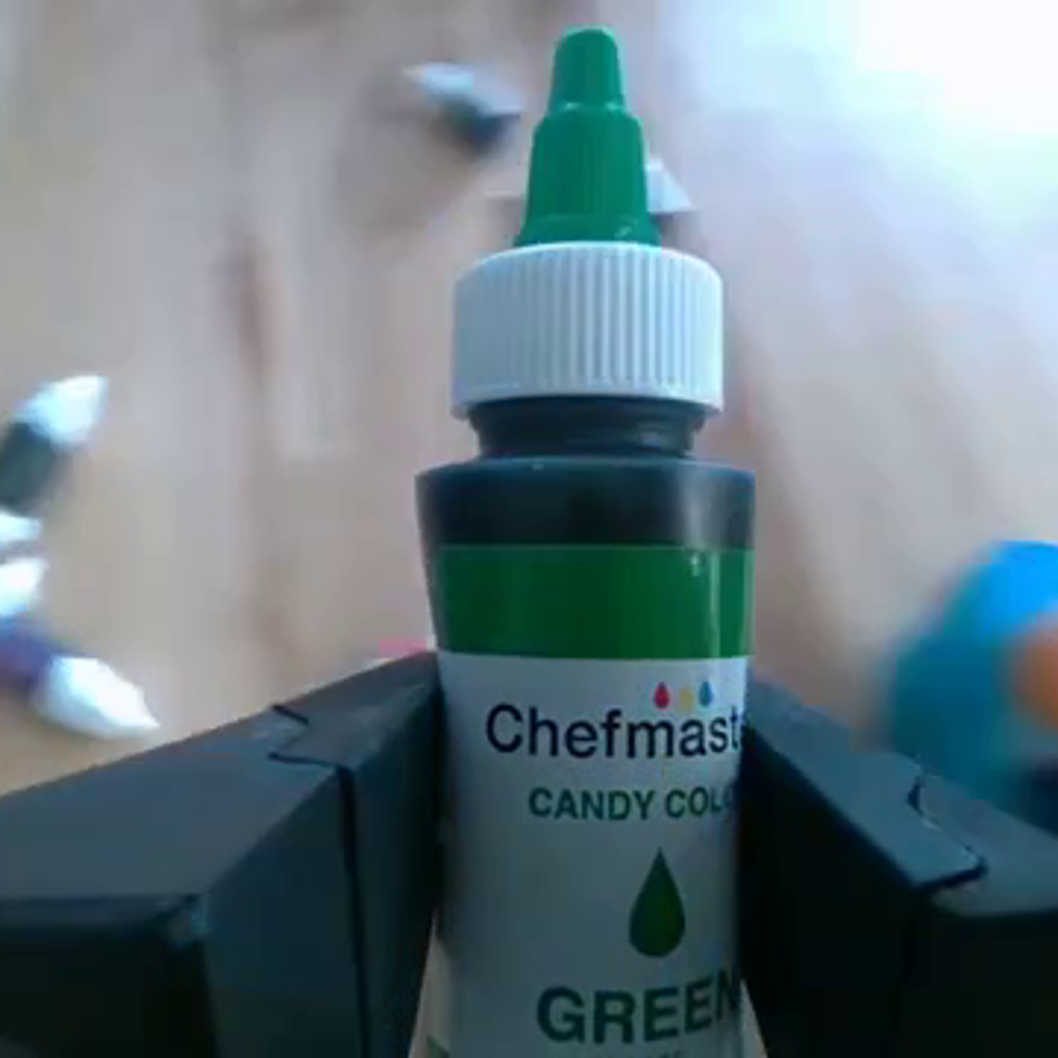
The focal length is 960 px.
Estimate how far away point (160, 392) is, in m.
0.314
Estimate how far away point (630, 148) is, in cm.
9.6
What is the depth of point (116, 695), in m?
0.258
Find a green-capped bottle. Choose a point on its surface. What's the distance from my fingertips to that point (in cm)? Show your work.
Where the fingertips would meet: pixel (583, 691), depth: about 10.9 cm
Green-capped bottle: pixel (586, 530), depth: about 8.3 cm
Forward = object depth - fingertip depth = 8.3 - 10.9 = -2.6 cm
Right of the fingertips: about -0.2 cm
Down from the fingertips: about -1.8 cm
Distance = sqrt(forward^2 + right^2 + down^2) = sqrt((-2.6)^2 + (-0.2)^2 + (-1.8)^2) = 3.2 cm
